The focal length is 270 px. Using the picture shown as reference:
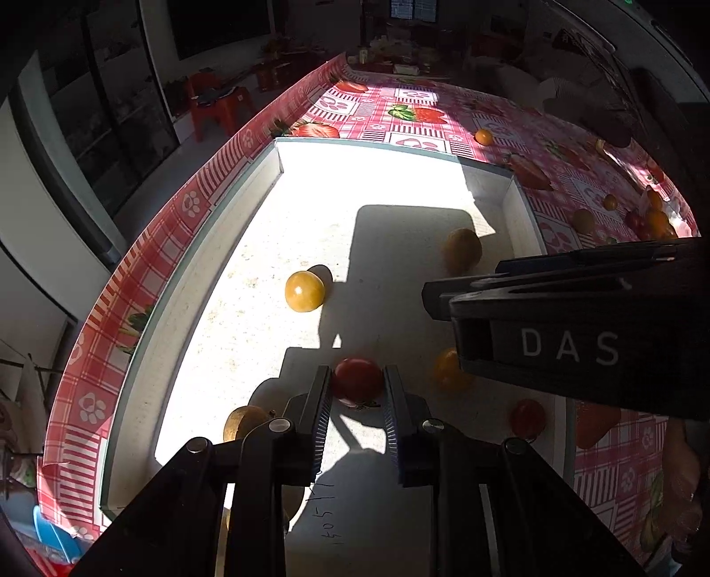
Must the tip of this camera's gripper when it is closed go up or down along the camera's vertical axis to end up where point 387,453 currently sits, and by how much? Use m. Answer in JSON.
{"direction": "down", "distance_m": 0.034}

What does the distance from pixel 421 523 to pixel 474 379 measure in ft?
0.24

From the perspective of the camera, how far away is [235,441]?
0.07 metres

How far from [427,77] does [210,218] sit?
1758mm

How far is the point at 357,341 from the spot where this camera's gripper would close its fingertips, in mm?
18

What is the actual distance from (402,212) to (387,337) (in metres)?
0.10

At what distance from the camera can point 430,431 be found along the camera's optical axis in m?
0.07

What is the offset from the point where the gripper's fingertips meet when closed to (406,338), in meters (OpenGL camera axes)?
(0.026, 0.016, -0.011)

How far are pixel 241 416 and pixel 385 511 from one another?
0.08 meters

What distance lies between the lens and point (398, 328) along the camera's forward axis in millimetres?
144

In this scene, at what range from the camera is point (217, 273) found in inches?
6.48

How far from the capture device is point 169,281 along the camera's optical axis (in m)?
0.12

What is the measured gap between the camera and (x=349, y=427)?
118 millimetres

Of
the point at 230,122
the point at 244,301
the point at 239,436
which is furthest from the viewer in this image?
the point at 230,122

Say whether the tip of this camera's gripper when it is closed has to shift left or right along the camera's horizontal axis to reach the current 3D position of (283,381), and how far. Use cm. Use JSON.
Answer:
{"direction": "left", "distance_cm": 3.6}

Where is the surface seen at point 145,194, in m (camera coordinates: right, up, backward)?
(-1.267, 0.652, -1.176)

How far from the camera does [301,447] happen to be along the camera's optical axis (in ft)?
0.23

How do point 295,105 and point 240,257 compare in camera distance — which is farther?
point 295,105

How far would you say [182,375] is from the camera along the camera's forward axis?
5.03 inches

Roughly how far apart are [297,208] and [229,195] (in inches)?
2.12

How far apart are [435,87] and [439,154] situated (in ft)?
1.34

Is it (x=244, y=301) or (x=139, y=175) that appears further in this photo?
(x=139, y=175)

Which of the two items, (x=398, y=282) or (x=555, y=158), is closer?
(x=398, y=282)

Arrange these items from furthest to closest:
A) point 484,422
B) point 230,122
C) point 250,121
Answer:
point 230,122, point 250,121, point 484,422

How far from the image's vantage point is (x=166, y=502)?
4.2 cm

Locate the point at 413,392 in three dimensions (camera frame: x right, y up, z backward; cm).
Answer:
(2.7, -4.3, -12.6)

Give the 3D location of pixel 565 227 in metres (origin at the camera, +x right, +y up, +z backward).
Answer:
(0.198, 0.072, -0.199)
